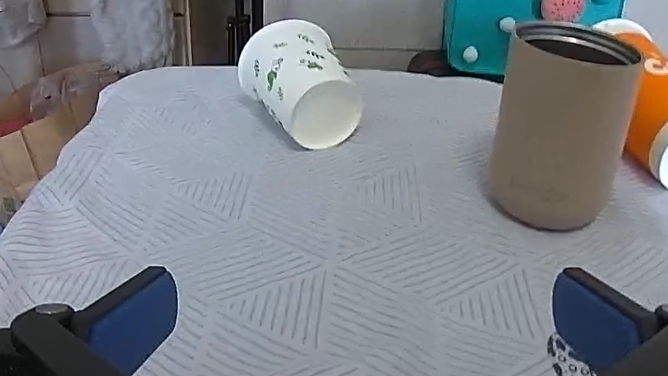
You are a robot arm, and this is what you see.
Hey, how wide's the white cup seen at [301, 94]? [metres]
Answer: Best guess: 0.062 m.
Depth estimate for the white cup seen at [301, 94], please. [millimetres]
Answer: It's roughly 367 mm from the lens.
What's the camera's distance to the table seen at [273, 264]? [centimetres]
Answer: Roughly 28.5 cm.
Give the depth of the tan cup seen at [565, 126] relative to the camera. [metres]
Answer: The camera is 0.292 m from the tan cup seen at [565, 126].
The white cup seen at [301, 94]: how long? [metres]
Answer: Maybe 0.101 m.
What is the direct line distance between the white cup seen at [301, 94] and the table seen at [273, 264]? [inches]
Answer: Around 4.8 in, point to point.
